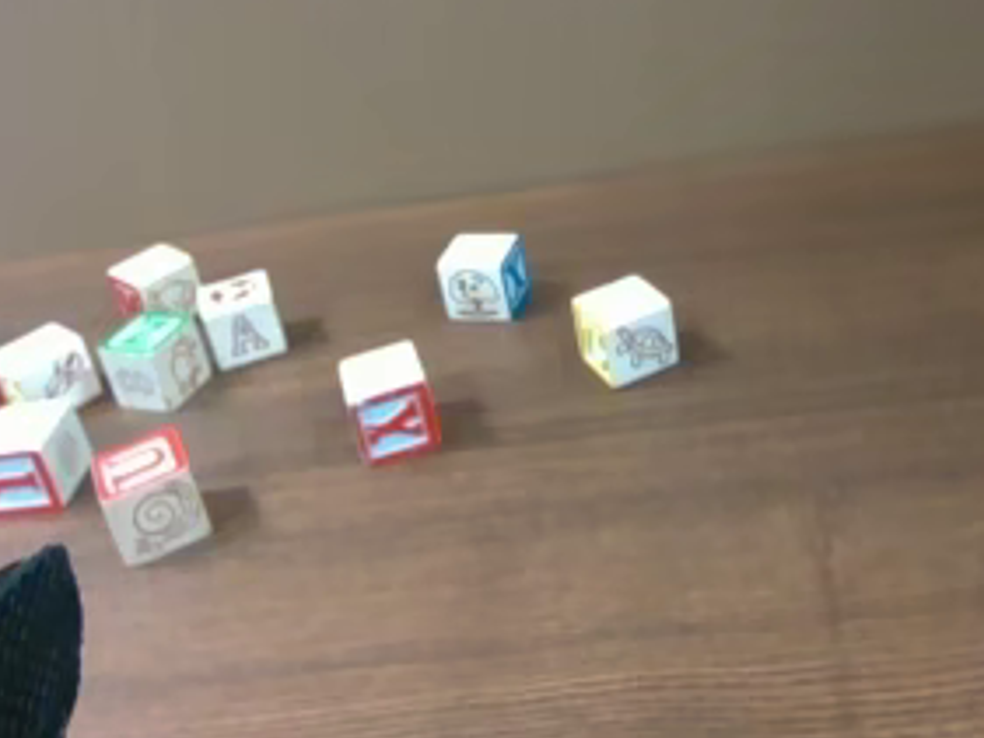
I'd like to know the width of the pale cube at (625,323).
=> 4.1 cm
How far does the camera sit from the top cube at (484,257)?
=> 50.8 cm
Find the distance between the pale cube at (625,323) and the camera.
=> 44.9 cm
